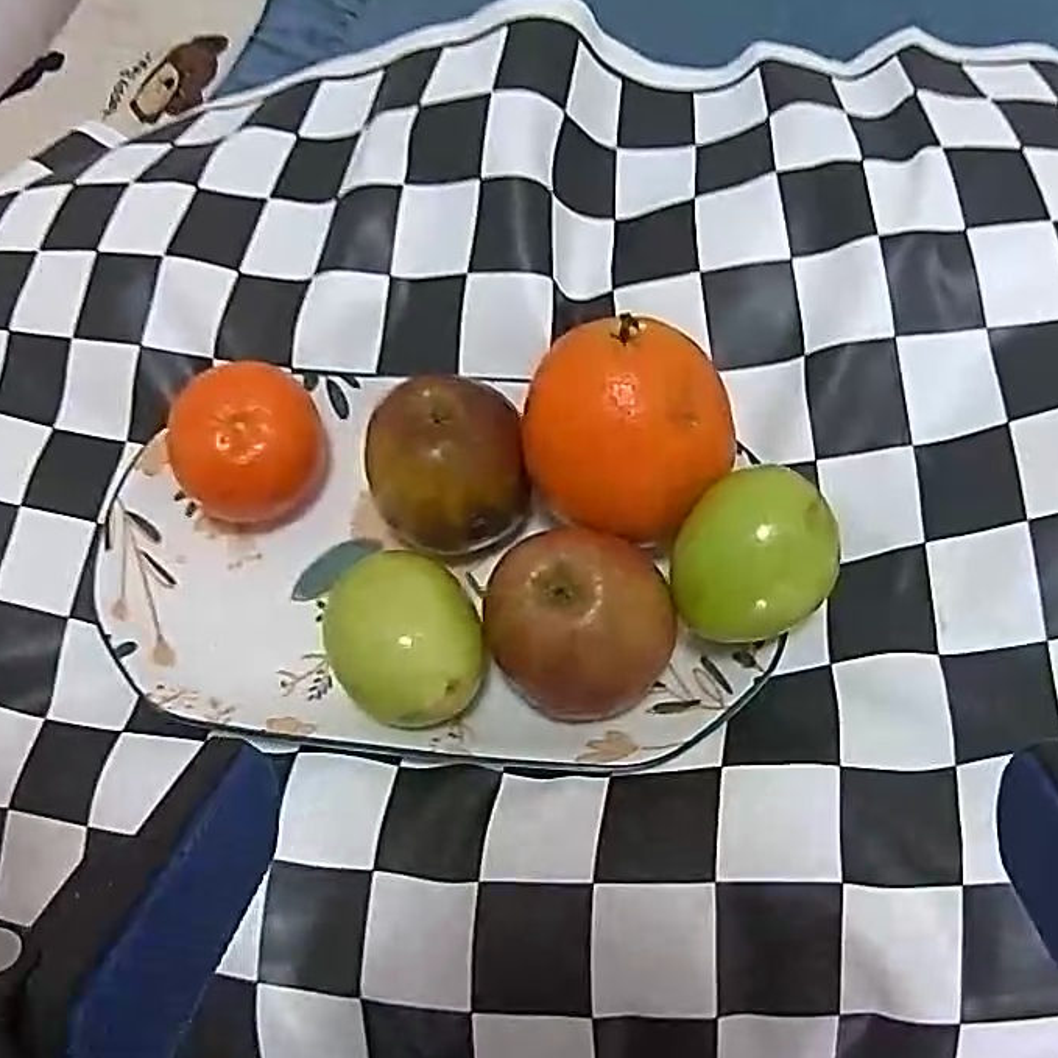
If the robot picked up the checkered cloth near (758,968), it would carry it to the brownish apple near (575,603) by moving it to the left in the frame.
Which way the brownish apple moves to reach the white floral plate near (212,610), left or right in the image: left.
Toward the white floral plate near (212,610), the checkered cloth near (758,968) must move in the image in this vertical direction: up.
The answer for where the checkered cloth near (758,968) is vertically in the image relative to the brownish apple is down.
